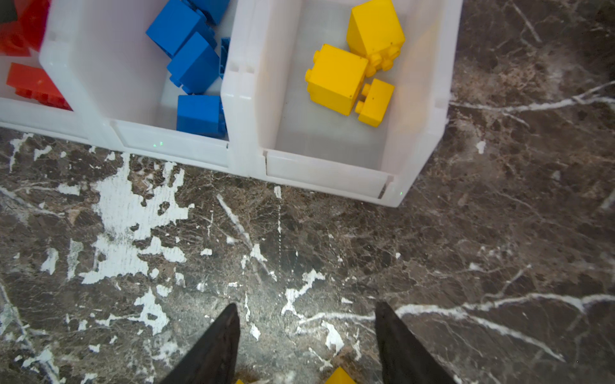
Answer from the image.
1. If I tell someone standing where the camera is to look left of the blue brick seen at x=193, y=67 to find the yellow lego seen at x=336, y=76, is that correct advice?
no
2. For the blue brick seen at x=193, y=67 to be deleted by the crop, which half of the frame should be trimmed off, left or right?
left
